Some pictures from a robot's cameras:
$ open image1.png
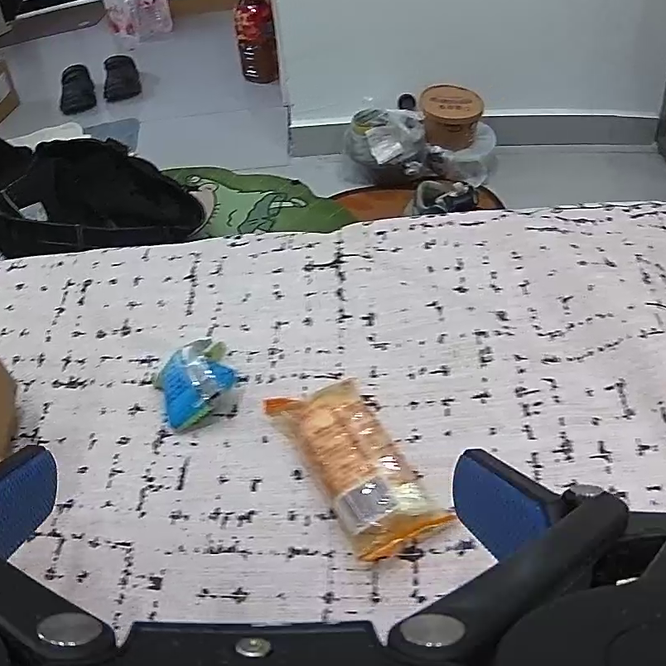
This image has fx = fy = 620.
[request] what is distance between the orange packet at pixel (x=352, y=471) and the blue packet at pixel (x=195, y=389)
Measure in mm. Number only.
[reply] 100
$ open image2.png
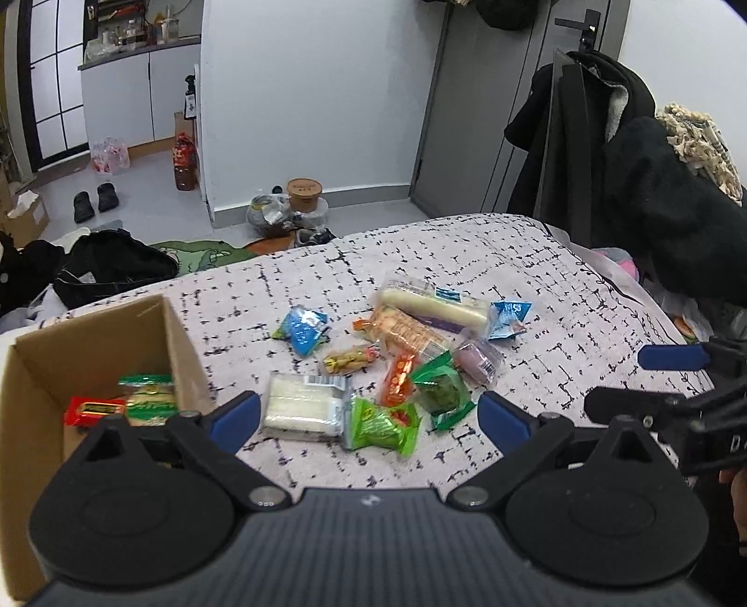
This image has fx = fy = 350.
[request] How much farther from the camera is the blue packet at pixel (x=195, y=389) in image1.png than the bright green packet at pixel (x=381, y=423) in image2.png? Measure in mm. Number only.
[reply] 77
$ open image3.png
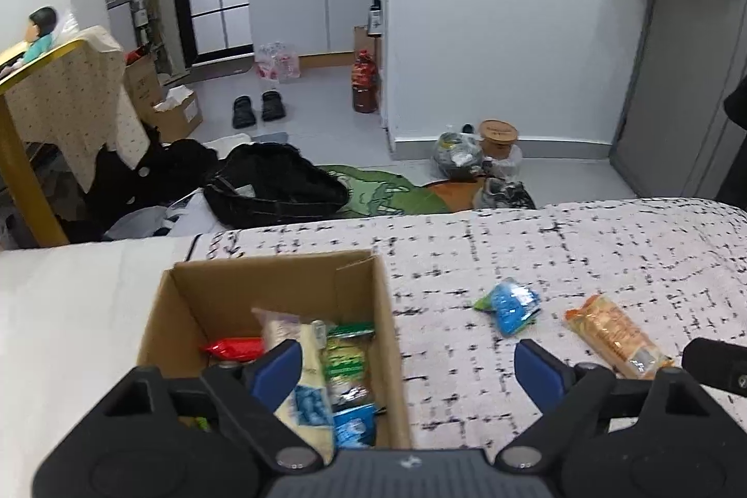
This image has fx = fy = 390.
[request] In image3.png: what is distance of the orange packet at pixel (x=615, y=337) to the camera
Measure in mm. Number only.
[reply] 286
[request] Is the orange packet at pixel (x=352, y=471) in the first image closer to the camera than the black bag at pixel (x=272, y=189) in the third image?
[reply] Yes
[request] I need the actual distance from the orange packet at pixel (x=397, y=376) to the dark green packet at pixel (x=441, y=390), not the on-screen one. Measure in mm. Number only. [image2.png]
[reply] 42
